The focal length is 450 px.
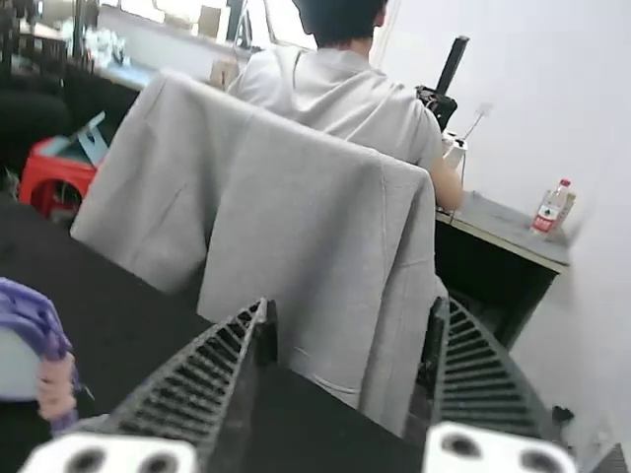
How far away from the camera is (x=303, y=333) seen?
0.67 meters

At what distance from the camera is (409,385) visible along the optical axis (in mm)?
645

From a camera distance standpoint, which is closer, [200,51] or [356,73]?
[356,73]

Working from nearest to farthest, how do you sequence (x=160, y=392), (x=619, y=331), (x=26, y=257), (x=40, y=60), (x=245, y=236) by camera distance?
(x=160, y=392) < (x=26, y=257) < (x=245, y=236) < (x=619, y=331) < (x=40, y=60)

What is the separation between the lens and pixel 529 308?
1459 millimetres

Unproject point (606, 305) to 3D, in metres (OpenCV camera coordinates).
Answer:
(0.968, 0.241, 1.462)

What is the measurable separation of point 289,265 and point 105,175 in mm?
310

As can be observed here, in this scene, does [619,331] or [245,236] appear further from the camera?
[619,331]

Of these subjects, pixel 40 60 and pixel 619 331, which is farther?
pixel 40 60

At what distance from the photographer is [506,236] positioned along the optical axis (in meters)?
1.39

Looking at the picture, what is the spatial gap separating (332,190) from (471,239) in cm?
103.3

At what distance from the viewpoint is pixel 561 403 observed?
153.0 cm

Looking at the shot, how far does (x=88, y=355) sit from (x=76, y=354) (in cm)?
1.0

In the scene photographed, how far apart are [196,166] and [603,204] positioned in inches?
57.36

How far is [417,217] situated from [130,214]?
1.408 ft

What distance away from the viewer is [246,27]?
2223mm

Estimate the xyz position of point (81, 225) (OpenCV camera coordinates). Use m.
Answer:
(-0.344, -0.011, 0.676)

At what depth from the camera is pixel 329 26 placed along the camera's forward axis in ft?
2.70

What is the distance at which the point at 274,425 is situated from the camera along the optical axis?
0.41 meters

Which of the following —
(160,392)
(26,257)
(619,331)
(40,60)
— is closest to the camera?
(160,392)

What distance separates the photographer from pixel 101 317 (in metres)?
0.47

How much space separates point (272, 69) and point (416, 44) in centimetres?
122.2

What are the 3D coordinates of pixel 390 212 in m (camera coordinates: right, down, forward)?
(0.107, -0.026, 0.592)
